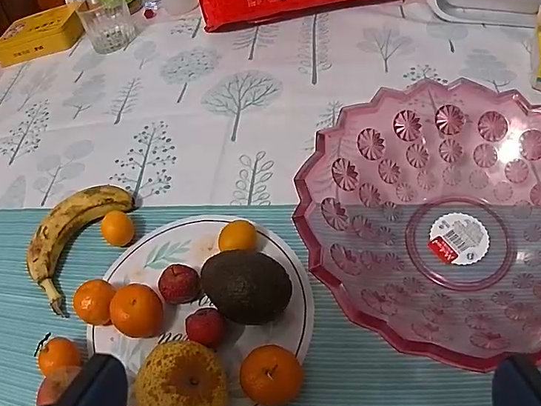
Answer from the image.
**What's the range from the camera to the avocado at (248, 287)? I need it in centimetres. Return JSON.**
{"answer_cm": 32.3}

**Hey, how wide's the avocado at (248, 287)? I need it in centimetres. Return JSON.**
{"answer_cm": 6.9}

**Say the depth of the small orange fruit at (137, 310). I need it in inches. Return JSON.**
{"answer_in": 13.3}

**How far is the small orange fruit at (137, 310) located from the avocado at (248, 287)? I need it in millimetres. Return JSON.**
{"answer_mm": 97}

